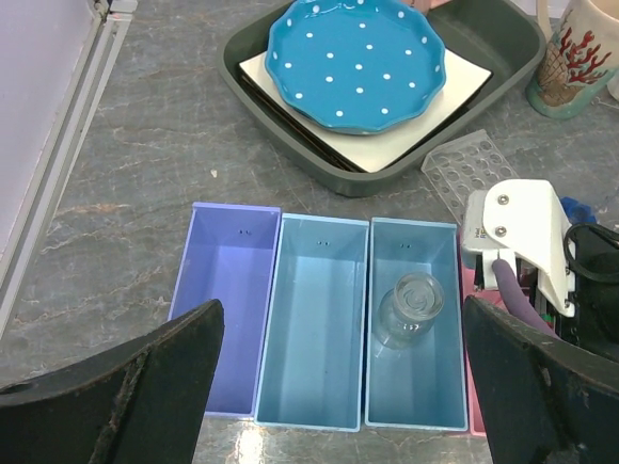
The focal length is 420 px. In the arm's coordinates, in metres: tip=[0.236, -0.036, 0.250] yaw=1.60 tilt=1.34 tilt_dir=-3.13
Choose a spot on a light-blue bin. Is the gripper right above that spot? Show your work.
Light-blue bin: at (315, 320)
Going straight down, the gripper lands at: (324, 400)
Gap right in the image ≈ -0.010 m
Gap up in the image ≈ 0.071 m
Image right, in the arm's axes = (cos(yaw), sin(yaw)) = (cos(1.60), sin(1.60)) = (-0.029, 1.000)
Image up, in the arm's axes = (-sin(yaw), cos(yaw)) = (-1.000, -0.029)
Move = gap right × image right + gap up × image up = -0.010 × (-0.029, 1.000) + 0.071 × (-1.000, -0.029) = (-0.071, -0.012) m
Goal = tip + move = (0.236, -0.036) + (-0.071, -0.012) = (0.165, -0.048) m
Length of the move = √((-0.071)² + (-0.012)²) = 0.072 m
Lined up (within 0.02 m)? 0.072 ≥ 0.02, so no
